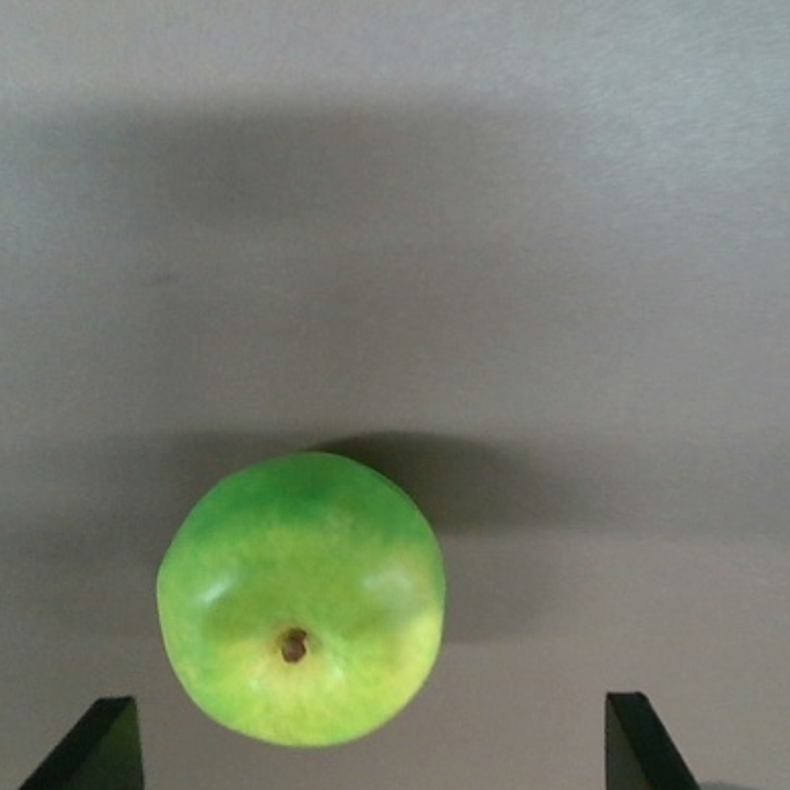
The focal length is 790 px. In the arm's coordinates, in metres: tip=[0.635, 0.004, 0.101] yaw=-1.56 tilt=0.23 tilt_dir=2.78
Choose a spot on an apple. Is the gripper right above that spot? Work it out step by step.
Apple: pixel (301, 580)
Where the gripper would land: (395, 597)
Gap right in the picture ≈ -0.023 m
Gap up in the picture ≈ 0.007 m
Picture right, in the arm's axes = (cos(yaw), sin(yaw)) = (cos(-1.56), sin(-1.56)) = (0.011, -1.000)
Picture up, in the arm's axes = (-sin(yaw), cos(yaw)) = (1.000, 0.011)
Move = gap right × picture right + gap up × picture up = -0.023 × (0.011, -1.000) + 0.007 × (1.000, 0.011) = (0.007, 0.023) m
Goal = tip + move = (0.635, 0.004) + (0.007, 0.023) = (0.642, 0.027) m
Length of the move = √(0.007² + 0.023²) = 0.024 m
Lined up (within 0.02 m)? 0.024 ≥ 0.02, so no
